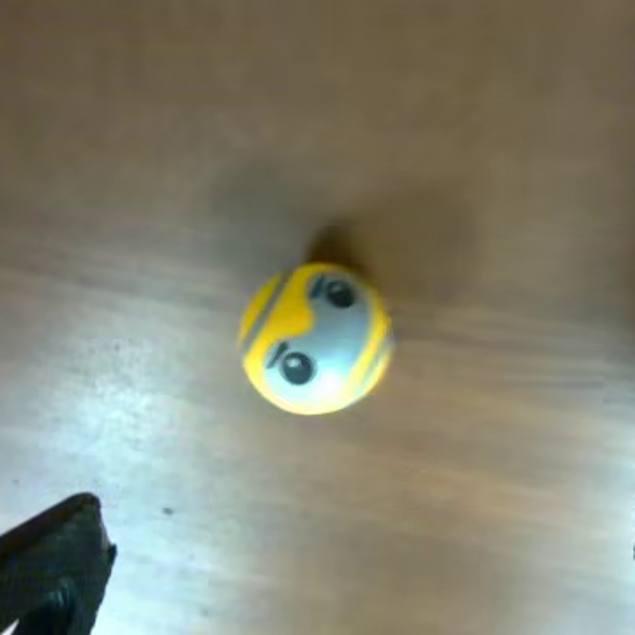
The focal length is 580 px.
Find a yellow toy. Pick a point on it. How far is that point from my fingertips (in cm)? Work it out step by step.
Where the fingertips would meet: at (372, 521), depth: about 9.5 cm
Yellow toy: at (316, 336), depth: about 21.2 cm
Ahead = object depth - fingertip depth = 21.2 - 9.5 = 11.7 cm
Right of the fingertips: about -2.2 cm
Down from the fingertips: about -2.7 cm
Total distance = sqrt(ahead^2 + right^2 + down^2) = sqrt(11.7^2 + (-2.2)^2 + (-2.7)^2) = 12.2 cm
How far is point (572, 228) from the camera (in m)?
0.227
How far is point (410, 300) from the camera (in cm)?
25.4
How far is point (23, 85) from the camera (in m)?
0.248
